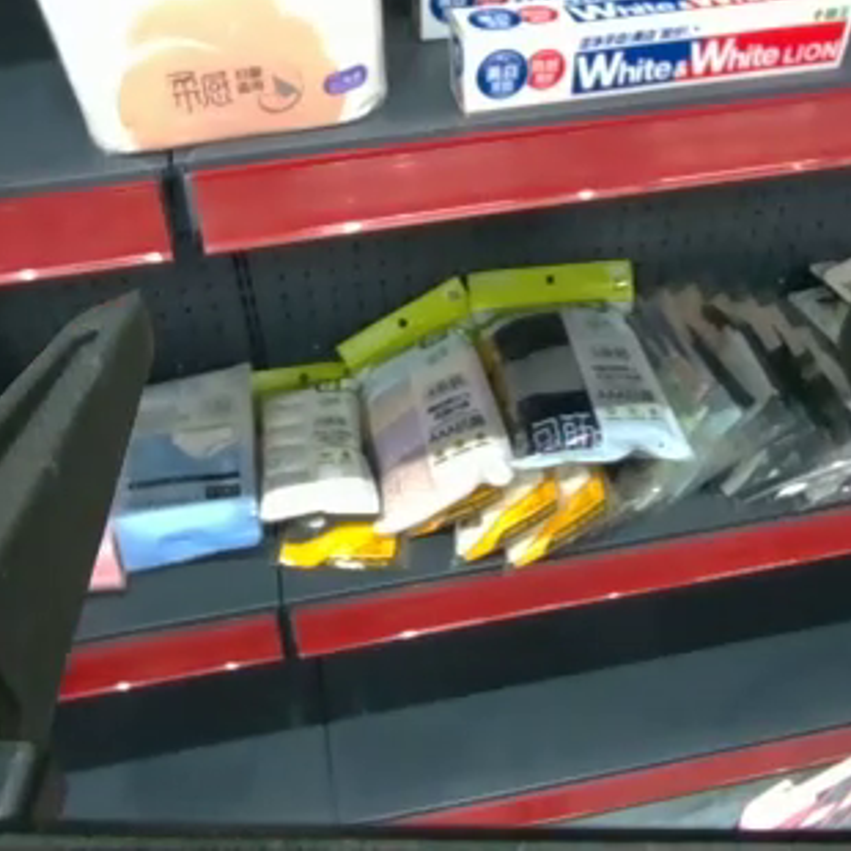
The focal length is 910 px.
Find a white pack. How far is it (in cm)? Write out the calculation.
Pixel: (317, 465)
Endpoints: (266, 457), (361, 449)
Span in the image = sqrt((361 - 266)^2 + (457 - 449)^2) = 95 px
Actual span: about 8.4 cm
Distance from the camera = focal length * actual span / span in the image = 910 * 8.4 / 95 = 80.5 cm
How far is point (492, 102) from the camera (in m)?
0.458
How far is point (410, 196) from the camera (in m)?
0.460
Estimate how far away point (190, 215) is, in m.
0.453
